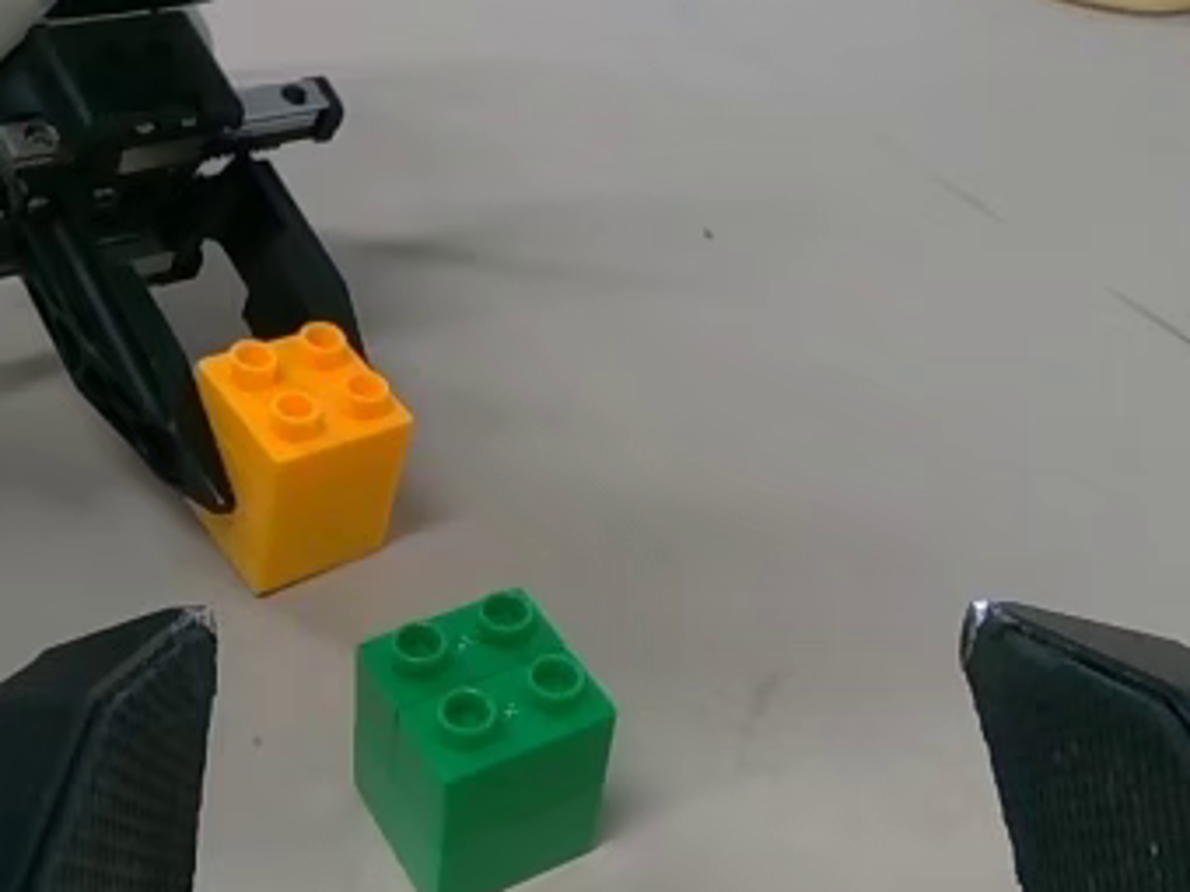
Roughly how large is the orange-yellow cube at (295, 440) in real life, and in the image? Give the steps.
Real size: about 4.7 cm
Edge pixels: (257, 339), (342, 561)
Apparent size = sqrt((342 - 257)^2 + (561 - 339)^2) = 238 px
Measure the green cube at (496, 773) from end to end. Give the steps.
Real size: about 4.5 cm
Edge pixels: (428, 622), (540, 870)
Apparent size = sqrt((540 - 428)^2 + (870 - 622)^2) = 272 px
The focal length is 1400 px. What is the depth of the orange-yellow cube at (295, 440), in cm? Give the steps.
Distance from the camera = focal length * real size / apparent size = 1400 * 4.7 / 238 = 27.6 cm
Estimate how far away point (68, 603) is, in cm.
26.8
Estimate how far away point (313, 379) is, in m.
0.268
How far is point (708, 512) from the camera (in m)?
0.299
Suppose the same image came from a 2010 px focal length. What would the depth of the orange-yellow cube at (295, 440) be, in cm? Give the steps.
Distance from the camera = focal length * real size / apparent size = 2010 * 4.7 / 238 = 39.7 cm
